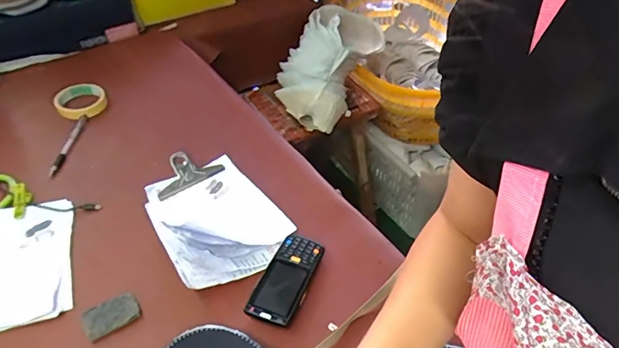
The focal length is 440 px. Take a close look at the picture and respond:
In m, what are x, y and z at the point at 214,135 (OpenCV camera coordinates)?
(-0.259, -0.105, 1.282)

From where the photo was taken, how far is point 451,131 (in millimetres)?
263

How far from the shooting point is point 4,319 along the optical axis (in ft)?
2.034

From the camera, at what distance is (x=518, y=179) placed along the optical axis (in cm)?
24.3

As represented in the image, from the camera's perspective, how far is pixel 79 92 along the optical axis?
954 mm

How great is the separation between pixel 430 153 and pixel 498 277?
1177mm

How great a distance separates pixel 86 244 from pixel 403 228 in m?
1.051

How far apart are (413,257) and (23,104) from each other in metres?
0.859

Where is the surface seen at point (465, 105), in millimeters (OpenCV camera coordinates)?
(91, -40, 253)

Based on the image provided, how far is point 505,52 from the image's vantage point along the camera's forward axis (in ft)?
0.773

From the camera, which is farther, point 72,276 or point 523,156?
point 72,276

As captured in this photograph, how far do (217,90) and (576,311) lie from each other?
3.652 ft

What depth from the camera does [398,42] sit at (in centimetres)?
146.2

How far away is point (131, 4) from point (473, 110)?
3.392ft

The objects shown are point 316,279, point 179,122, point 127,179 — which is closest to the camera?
point 316,279

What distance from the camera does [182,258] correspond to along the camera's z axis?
668 mm

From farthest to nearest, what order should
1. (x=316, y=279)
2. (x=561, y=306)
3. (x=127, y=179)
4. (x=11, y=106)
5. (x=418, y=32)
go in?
1. (x=418, y=32)
2. (x=11, y=106)
3. (x=127, y=179)
4. (x=316, y=279)
5. (x=561, y=306)

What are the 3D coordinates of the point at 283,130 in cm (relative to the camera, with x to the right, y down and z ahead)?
(-6.3, -11.1, 116.5)

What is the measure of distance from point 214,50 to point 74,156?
468 millimetres

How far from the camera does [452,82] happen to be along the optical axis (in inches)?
10.02

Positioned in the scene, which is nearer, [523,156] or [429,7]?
[523,156]

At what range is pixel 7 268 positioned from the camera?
2.237ft

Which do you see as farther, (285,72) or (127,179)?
(285,72)
